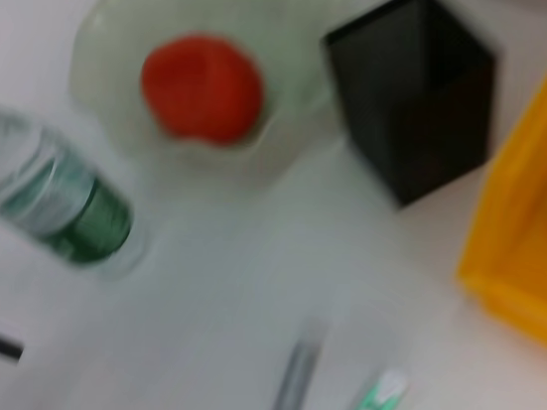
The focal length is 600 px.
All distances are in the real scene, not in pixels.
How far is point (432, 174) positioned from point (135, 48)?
251mm

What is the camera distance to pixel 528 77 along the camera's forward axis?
41.3 centimetres

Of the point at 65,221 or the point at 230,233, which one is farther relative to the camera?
the point at 230,233

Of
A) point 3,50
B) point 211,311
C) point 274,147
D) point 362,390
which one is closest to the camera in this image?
point 362,390

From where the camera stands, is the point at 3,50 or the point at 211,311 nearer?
the point at 211,311

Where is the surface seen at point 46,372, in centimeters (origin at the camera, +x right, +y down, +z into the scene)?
(-14.6, 10.8, 39.6)

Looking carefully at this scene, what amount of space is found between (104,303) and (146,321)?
0.115 ft

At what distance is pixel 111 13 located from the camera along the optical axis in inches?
18.68

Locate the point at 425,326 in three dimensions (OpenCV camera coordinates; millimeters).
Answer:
(89, 71, 350)

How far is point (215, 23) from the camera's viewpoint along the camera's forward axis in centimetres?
50.1

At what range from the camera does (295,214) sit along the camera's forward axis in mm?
407

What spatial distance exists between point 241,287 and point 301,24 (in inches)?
8.33

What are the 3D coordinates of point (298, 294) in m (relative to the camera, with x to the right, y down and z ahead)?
(0.016, 0.056, 0.378)

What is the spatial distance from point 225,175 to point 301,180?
0.057 meters

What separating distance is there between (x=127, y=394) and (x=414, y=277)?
190mm

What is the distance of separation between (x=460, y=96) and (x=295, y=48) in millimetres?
180

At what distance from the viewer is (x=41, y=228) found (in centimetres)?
34.6

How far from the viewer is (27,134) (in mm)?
315

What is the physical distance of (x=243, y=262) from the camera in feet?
1.308

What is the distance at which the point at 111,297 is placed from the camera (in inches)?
16.15

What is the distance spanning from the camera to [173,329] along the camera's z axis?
38.8cm

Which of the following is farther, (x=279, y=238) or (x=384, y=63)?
(x=279, y=238)

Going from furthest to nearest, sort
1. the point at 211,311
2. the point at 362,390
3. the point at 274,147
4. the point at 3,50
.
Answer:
the point at 3,50 → the point at 274,147 → the point at 211,311 → the point at 362,390
